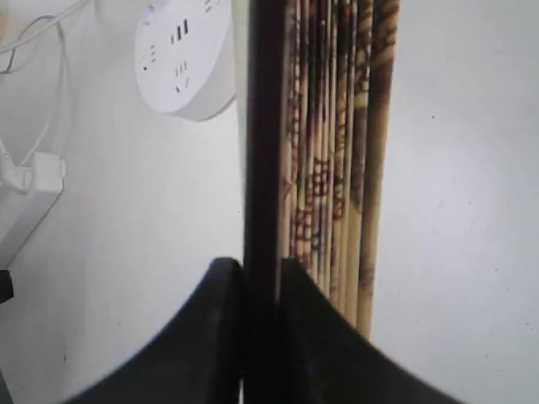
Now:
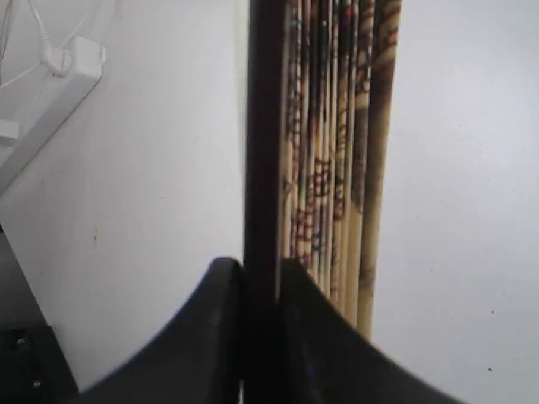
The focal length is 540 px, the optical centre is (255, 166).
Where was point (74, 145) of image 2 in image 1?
[43, 256]
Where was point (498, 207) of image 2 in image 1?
hidden
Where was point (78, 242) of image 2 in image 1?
[51, 359]
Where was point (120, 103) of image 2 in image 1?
[80, 219]
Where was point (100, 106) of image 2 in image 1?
[63, 219]
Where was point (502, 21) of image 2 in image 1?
[389, 190]
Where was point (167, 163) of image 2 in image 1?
[122, 288]
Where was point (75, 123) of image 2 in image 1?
[44, 234]
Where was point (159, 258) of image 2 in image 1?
hidden
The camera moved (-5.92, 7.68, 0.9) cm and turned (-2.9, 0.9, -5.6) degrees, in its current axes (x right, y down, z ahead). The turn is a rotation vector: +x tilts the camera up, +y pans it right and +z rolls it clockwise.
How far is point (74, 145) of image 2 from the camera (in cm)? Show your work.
Same point in image 1: (43, 256)
Lens distortion: small
With the camera's turn undone = (43, 256) rotated by (2.9, -0.9, 5.6) degrees = (28, 207)
Parallax in y = 207 - 145 = 62 px
Pixels from centre = 207 - 166 = 41 px
Depth = (focal length * move down - pixels from centre * move ahead) / parallax = (540 * 7.68 - 41 * 0.9) / 62 = (4147.2 - 36.9) / 62 = 4110.3 / 62 = 66.3 cm
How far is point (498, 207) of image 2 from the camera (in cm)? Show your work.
Same point in image 1: hidden, so can't triangulate
Depth by eye: about 25.8 cm
